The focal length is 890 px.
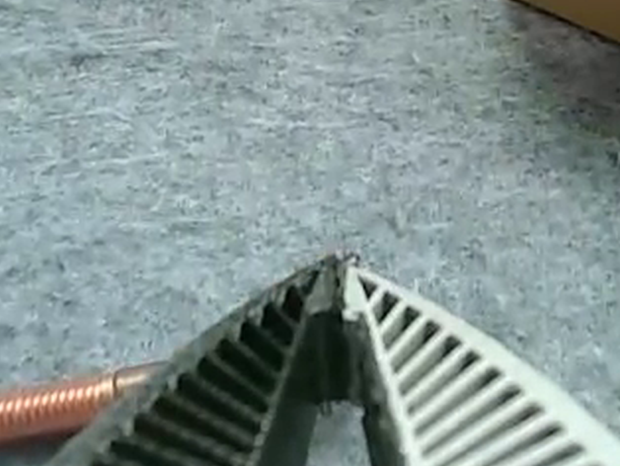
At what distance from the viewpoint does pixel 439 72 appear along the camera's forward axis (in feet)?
0.710

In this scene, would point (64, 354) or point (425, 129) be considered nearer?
point (64, 354)

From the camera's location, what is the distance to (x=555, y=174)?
0.207m

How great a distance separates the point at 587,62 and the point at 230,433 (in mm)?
159

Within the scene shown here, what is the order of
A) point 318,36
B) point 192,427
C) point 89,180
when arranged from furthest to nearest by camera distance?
point 318,36 > point 89,180 > point 192,427

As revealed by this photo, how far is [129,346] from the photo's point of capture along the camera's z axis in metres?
0.184

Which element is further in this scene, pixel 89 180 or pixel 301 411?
pixel 89 180

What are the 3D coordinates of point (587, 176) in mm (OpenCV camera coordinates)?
(66, -13, 207)

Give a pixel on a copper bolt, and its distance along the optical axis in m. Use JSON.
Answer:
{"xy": [30, 415], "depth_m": 0.170}

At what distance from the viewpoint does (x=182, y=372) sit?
10.9 centimetres

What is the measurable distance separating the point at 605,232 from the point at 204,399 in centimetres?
12.7

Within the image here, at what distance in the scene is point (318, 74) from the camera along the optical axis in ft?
0.700

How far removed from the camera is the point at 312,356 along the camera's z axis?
0.400 ft

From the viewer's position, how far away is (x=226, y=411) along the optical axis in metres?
0.104

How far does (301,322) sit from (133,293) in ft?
0.253

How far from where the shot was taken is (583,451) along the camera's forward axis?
92 millimetres

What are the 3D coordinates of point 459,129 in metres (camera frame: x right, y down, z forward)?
(0.036, -0.025, 0.210)
